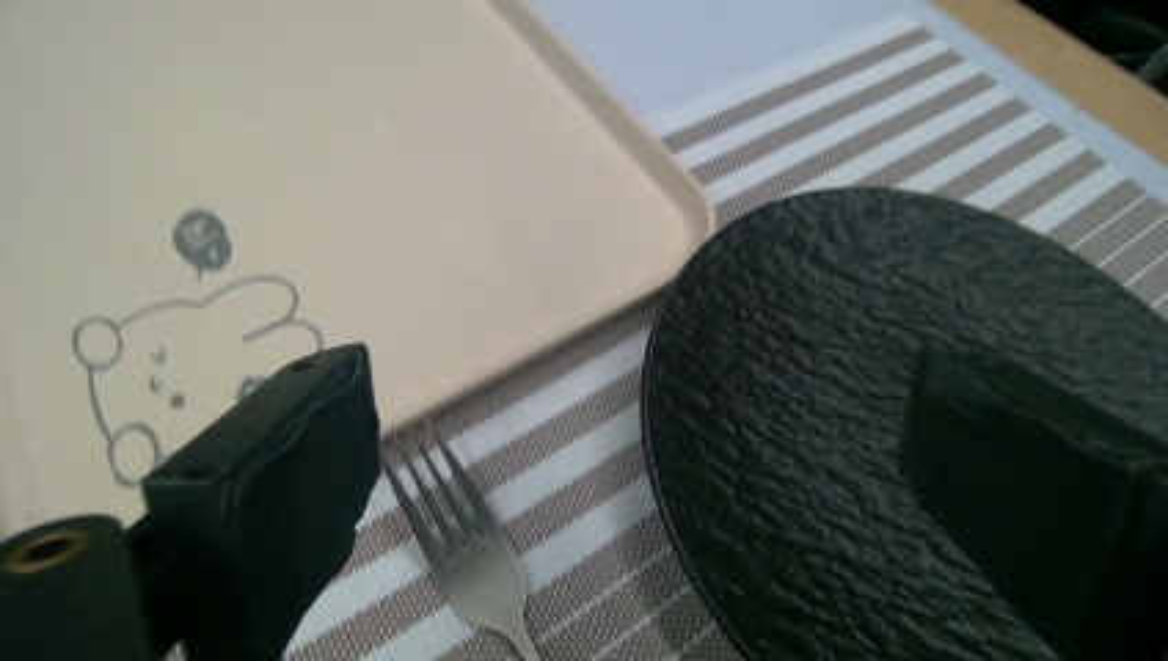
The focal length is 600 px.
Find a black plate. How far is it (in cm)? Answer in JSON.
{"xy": [852, 276], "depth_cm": 23.7}
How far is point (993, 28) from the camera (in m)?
0.373
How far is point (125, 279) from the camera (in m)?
0.222
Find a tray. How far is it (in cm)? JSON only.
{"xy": [309, 174], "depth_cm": 25.5}
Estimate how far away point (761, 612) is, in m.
0.168
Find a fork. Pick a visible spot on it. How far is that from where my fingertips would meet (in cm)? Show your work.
Where the fingertips would meet: at (630, 365), depth ≈ 11.2 cm
Fork: at (475, 565), depth ≈ 18.3 cm
Forward = object depth - fingertip depth = 18.3 - 11.2 = 7.1 cm
Right of the fingertips ≈ -4.2 cm
Down from the fingertips ≈ 6.6 cm
Total distance = √(forward² + right² + down²) = √(7.1² + (-4.2)² + 6.6²) = 10.6 cm
